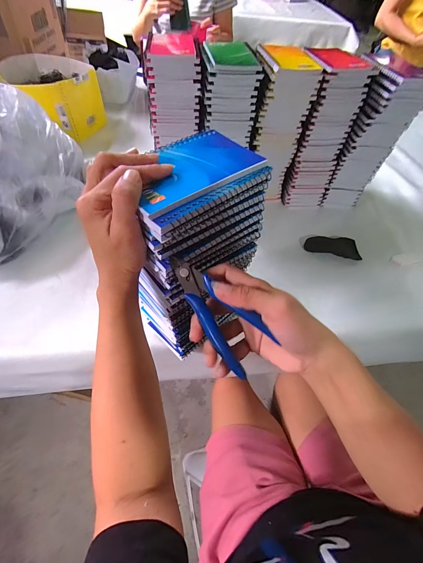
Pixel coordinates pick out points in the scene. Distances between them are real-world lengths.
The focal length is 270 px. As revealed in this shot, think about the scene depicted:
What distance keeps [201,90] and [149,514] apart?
58.4 centimetres

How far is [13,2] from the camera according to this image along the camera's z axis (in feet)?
2.452

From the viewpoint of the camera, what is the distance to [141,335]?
0.267m

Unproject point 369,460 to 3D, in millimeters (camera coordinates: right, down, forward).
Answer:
(148, 167, 255)

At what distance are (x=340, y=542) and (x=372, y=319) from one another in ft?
1.462

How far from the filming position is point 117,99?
88.2 cm

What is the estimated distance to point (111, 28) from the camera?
5.322 ft

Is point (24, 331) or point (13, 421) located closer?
point (24, 331)

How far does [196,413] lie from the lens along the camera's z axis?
1.108 metres

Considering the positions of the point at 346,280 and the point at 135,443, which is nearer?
the point at 135,443

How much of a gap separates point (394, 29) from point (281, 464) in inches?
63.59

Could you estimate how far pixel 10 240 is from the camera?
48.3 cm

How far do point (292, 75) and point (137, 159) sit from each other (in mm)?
372

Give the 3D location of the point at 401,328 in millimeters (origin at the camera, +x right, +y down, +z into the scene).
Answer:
(397, 99, 571)

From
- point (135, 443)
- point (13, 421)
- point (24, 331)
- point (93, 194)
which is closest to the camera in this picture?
point (93, 194)

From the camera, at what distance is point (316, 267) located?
593mm

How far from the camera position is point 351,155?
562 millimetres

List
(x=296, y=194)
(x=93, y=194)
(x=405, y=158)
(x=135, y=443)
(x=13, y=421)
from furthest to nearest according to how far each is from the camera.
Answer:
(x=13, y=421), (x=405, y=158), (x=296, y=194), (x=135, y=443), (x=93, y=194)

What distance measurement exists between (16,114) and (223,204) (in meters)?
0.501

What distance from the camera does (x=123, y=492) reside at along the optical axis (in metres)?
0.227

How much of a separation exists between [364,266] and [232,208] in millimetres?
435

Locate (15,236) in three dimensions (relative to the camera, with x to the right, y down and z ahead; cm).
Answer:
(-34.9, -7.9, 48.6)

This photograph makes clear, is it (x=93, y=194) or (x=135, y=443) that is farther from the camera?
(x=135, y=443)
